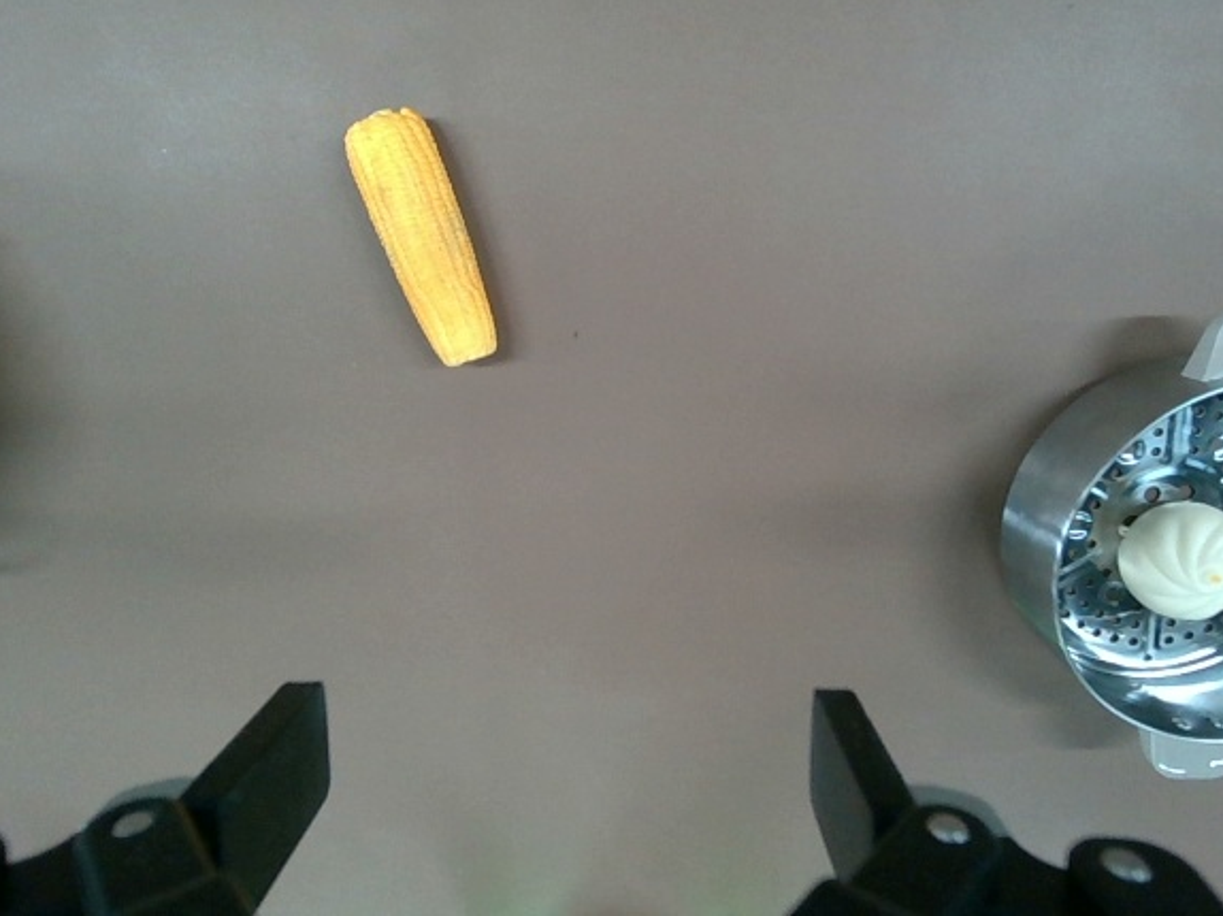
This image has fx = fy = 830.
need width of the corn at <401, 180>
Around 4.9 cm.
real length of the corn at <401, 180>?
Around 15.1 cm.
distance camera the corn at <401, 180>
Around 47.3 cm.
